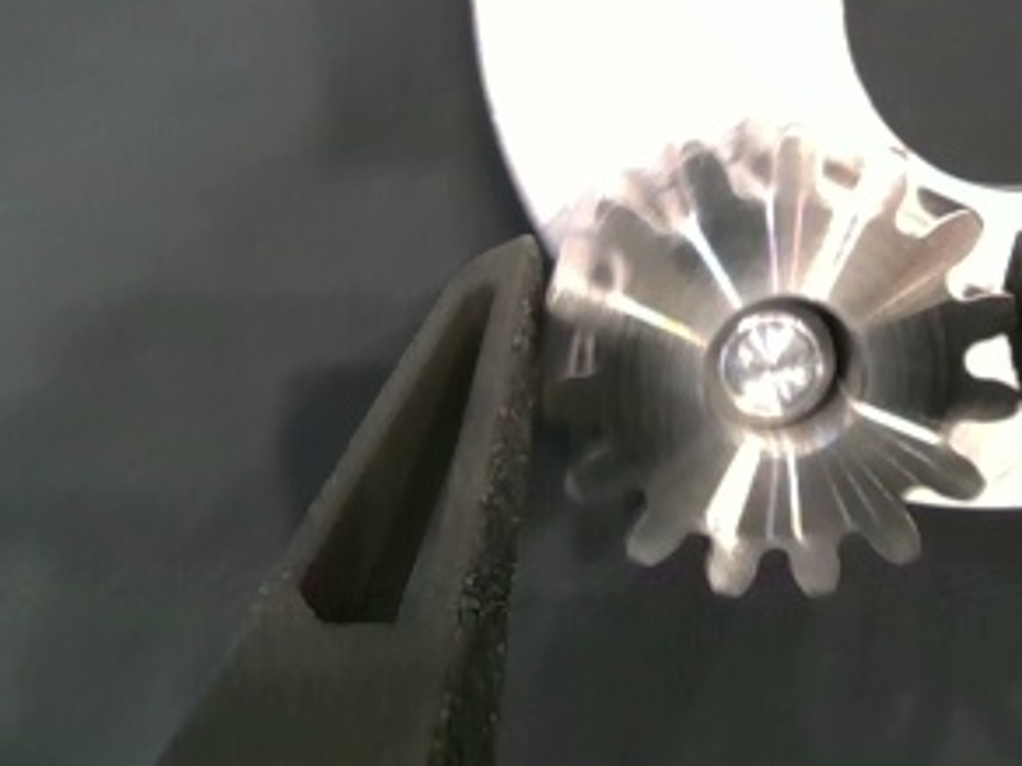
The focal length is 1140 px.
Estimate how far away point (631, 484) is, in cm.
11.6
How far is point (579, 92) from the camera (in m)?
0.14
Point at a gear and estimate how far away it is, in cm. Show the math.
Position in the image: (764, 330)
Edges: (784, 134), (784, 554)
Apparent size = 554 − 134 = 420 px
True size ≈ 4.2 cm
Distance = focal length × true size ÷ apparent size = 1140 × 4.2 ÷ 420 = 11.4 cm
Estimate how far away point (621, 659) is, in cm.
17.0
